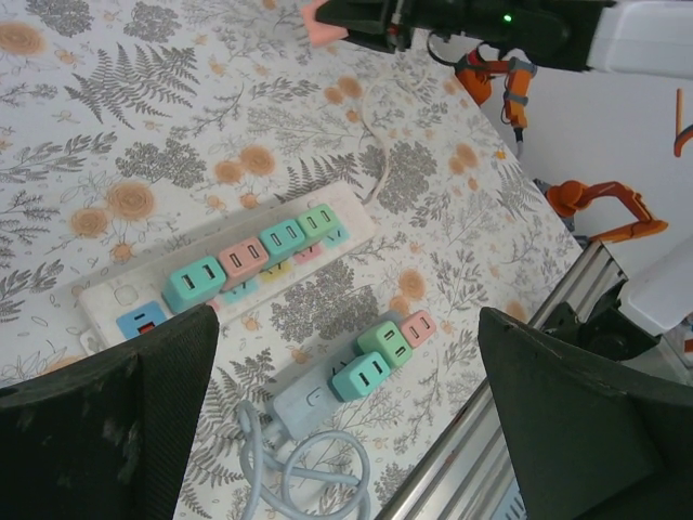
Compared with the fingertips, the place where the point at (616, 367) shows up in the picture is lower.
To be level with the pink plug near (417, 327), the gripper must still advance 133 millimetres.
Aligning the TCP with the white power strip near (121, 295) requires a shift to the left.
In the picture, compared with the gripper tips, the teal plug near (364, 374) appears lower.
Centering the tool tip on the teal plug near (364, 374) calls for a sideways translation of 17 millimetres to the right.
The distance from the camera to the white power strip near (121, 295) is 339 millimetres.
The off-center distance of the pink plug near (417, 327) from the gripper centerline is 69 millimetres to the right.
